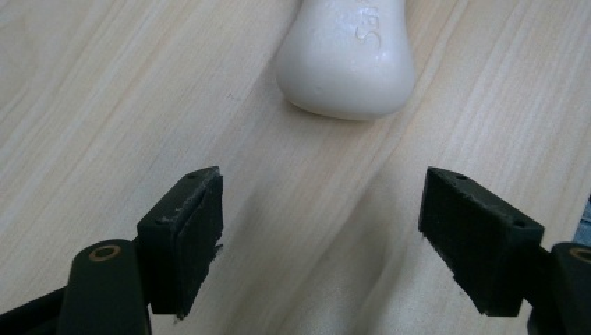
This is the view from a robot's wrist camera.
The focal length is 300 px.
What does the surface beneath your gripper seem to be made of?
It seems to be pale wood or a wood-effect laminate.
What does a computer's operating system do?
It manages the computer's hardware and lets other programs run on it.
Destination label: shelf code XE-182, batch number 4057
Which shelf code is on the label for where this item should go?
XE-182
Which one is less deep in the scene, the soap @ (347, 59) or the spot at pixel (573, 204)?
soap @ (347, 59)
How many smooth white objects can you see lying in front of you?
Just one.
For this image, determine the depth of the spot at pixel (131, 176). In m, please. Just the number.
0.126
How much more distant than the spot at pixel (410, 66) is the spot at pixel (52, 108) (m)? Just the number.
0.020
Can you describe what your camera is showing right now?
I see a pale surface with a wood grain pattern, and a smooth white object with raised markings near the top of the view. My two dark gripper fingers come in from the lower left and lower right. A bit of something blue shows at the right edge.
